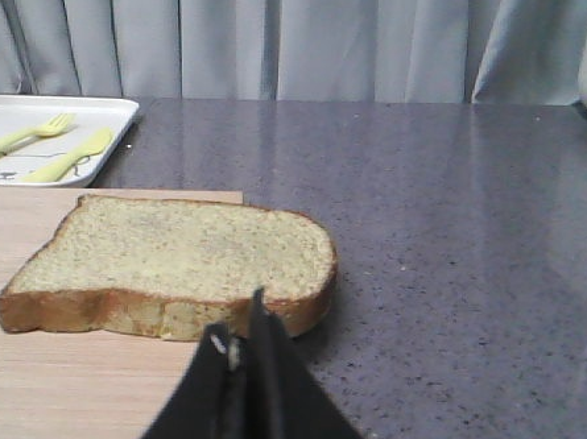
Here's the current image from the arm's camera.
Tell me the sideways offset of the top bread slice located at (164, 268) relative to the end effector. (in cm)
3.5 cm to the left
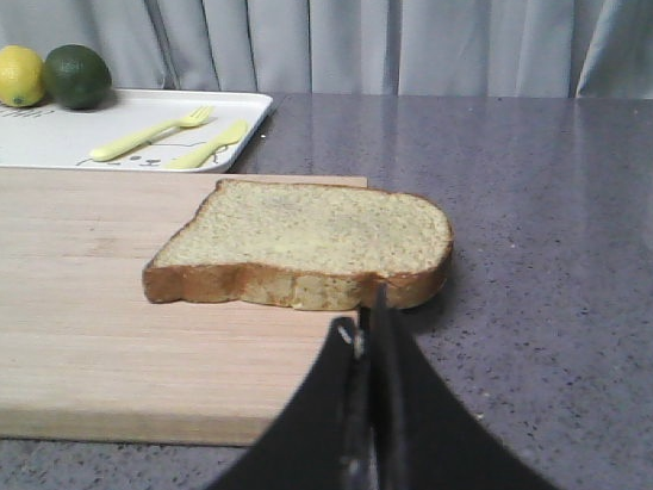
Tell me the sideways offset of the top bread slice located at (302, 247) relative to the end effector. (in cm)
3.2 cm to the left
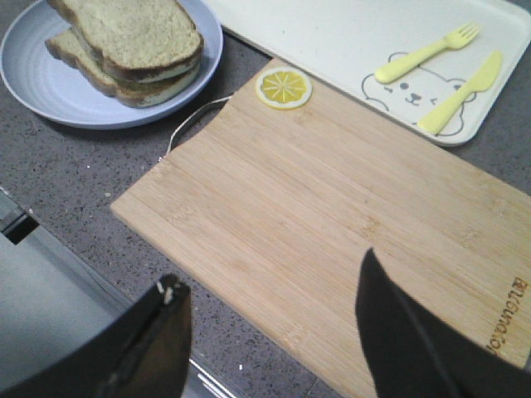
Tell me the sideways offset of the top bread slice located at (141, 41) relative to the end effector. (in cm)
12.3 cm to the left
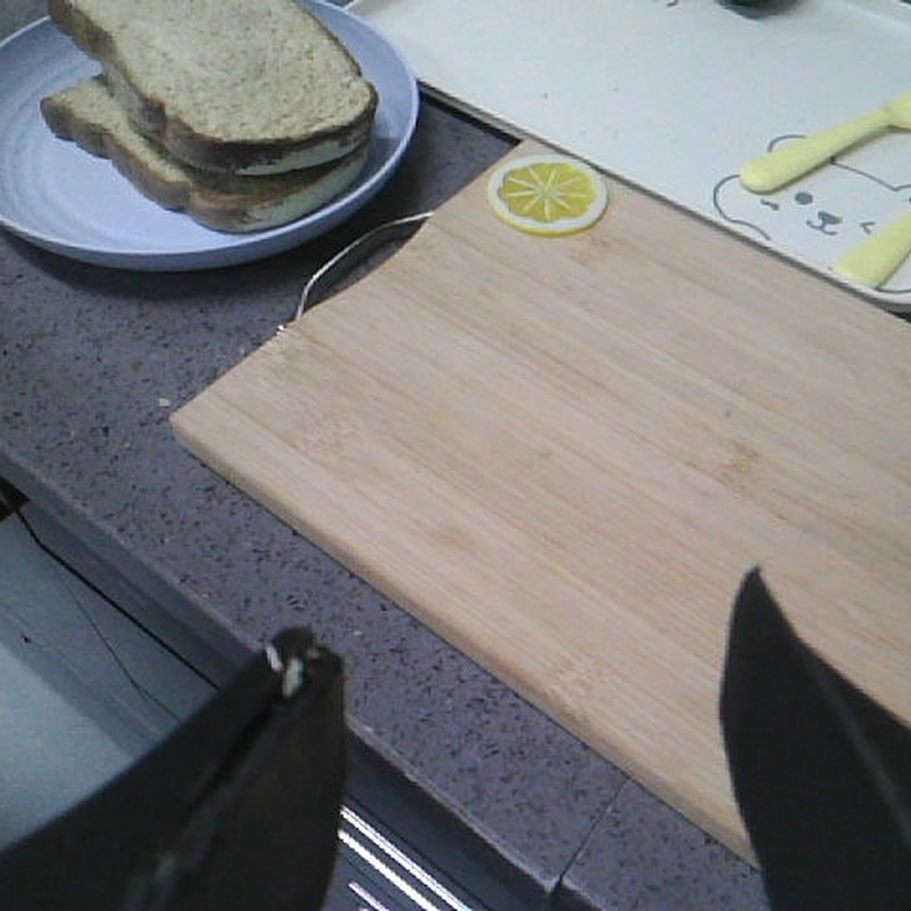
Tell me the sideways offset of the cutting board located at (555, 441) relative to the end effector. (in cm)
1.3 cm to the right
